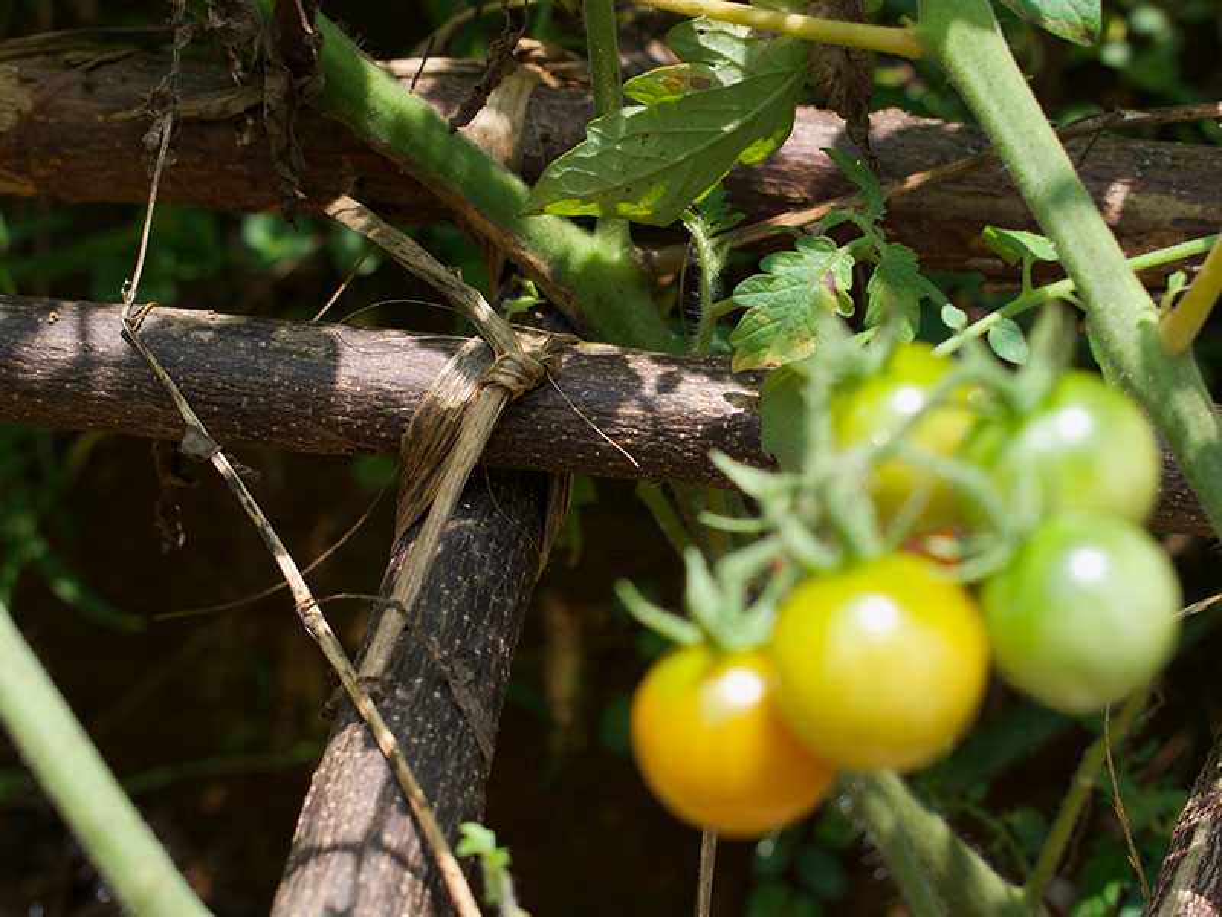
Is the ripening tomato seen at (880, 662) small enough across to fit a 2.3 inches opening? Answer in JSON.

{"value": true}

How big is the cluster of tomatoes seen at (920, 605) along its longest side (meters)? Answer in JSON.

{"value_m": 0.071}

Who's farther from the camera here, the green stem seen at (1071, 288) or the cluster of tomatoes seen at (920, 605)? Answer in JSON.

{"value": "green stem"}

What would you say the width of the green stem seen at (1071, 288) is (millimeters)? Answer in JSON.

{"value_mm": 3}

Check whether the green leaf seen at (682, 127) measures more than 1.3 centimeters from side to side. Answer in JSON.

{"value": true}

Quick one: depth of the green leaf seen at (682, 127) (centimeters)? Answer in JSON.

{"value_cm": 32.3}

